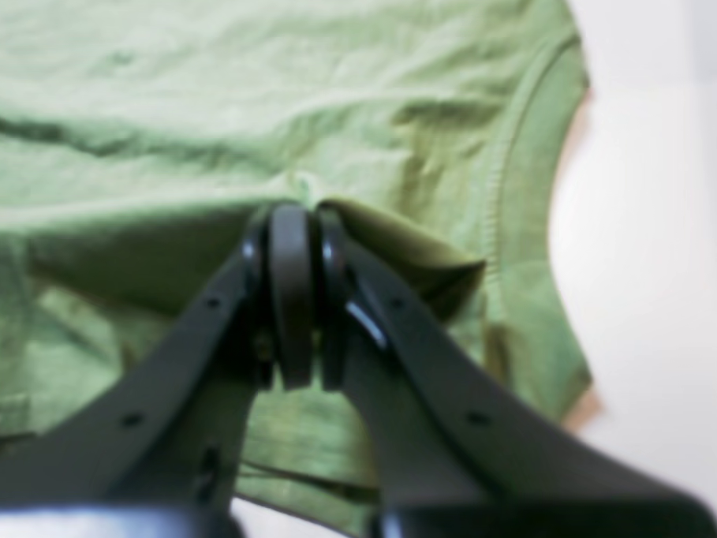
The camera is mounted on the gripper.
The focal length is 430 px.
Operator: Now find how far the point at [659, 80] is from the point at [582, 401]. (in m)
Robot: Approx. 0.157 meters
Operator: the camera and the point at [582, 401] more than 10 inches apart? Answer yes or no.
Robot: No
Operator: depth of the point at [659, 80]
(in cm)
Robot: Approx. 21.8 centimeters
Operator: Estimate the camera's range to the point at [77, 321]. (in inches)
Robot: Approx. 5.9 inches
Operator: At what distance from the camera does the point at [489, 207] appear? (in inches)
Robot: Approx. 7.5 inches
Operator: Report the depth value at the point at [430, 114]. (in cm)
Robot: Approx. 20.2 centimeters
